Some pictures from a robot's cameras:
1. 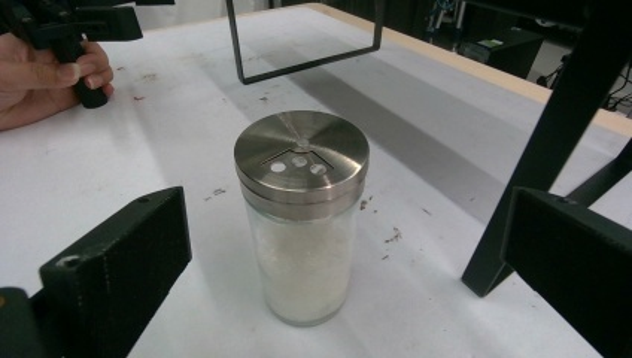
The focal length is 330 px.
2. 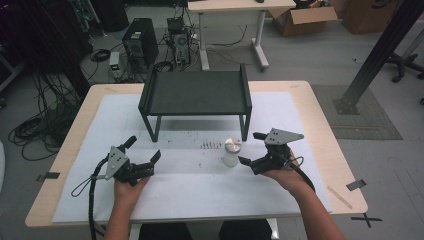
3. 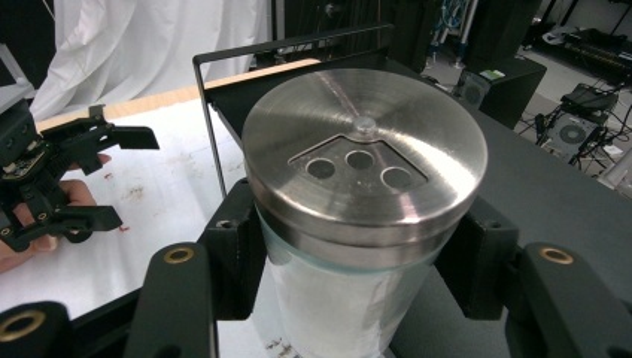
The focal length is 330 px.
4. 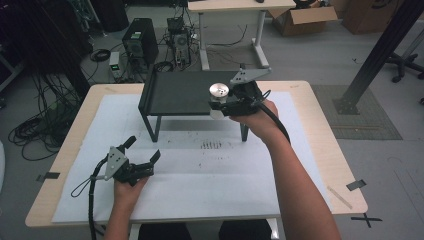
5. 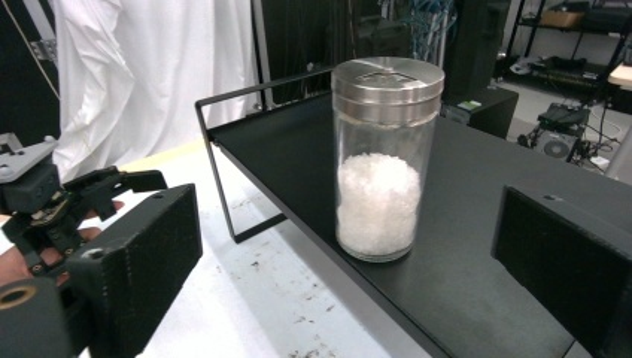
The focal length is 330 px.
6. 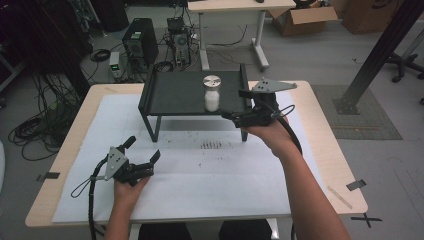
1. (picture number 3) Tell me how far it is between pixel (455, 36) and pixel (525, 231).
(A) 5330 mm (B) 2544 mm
B
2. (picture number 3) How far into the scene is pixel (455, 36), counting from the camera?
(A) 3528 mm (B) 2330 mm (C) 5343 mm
B
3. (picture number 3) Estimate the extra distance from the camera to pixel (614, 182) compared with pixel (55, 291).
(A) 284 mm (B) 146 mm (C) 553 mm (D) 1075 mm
D
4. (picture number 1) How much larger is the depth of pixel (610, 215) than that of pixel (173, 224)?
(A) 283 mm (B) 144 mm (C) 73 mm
B
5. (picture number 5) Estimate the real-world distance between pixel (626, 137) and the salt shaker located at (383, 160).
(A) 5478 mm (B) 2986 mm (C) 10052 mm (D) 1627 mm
D
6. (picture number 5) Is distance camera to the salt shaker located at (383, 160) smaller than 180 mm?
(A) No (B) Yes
B
